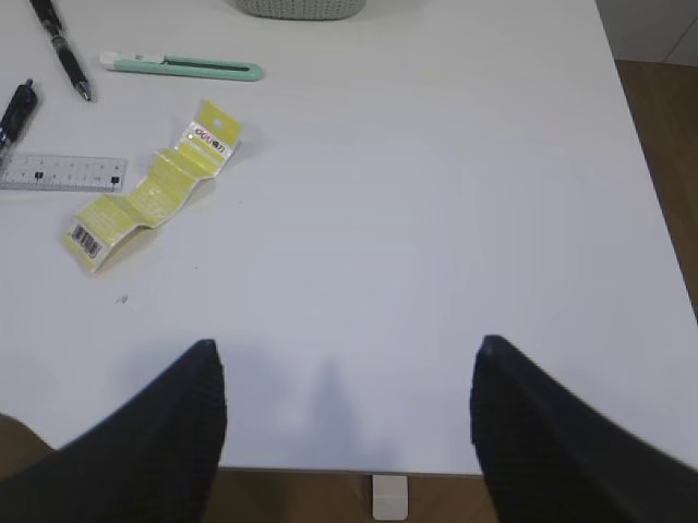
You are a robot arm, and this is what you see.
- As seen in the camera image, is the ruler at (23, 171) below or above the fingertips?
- above
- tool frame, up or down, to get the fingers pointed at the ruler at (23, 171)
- down
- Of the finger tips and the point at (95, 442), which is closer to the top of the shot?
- the finger tips
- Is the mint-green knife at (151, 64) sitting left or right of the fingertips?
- left
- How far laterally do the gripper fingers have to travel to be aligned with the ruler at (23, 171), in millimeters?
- 224 mm to the left
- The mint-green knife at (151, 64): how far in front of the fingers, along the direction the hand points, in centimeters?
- about 36 cm
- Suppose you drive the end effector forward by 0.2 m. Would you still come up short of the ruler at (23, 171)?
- yes
